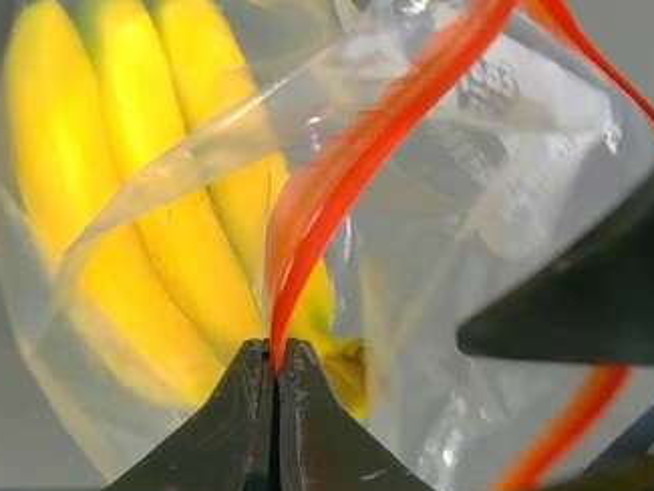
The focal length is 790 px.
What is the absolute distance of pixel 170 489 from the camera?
7.8cm

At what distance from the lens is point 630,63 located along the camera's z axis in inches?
19.49

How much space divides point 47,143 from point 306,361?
0.624ft

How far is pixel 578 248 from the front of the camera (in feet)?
0.69

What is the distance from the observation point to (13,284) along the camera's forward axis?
0.31 m

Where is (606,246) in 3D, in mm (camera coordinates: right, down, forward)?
(70, 0, 202)

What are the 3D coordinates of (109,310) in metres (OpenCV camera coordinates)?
(-0.087, 0.026, 0.308)

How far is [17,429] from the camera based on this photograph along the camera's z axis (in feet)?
1.02

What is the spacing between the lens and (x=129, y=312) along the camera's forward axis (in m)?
0.31

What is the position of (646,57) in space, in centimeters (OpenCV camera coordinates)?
(19.8, -11.7, 50.2)

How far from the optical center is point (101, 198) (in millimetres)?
297

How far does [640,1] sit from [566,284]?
0.35m

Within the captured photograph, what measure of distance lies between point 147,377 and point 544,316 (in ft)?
0.54

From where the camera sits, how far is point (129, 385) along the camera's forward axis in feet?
1.03

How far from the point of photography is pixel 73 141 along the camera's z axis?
11.20 inches

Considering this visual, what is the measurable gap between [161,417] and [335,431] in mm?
239
